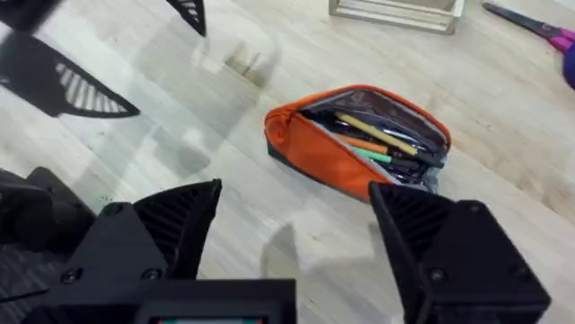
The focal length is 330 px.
- How much is the width of the orange pencil pouch, in m? Answer in JSON.
- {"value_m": 0.126}
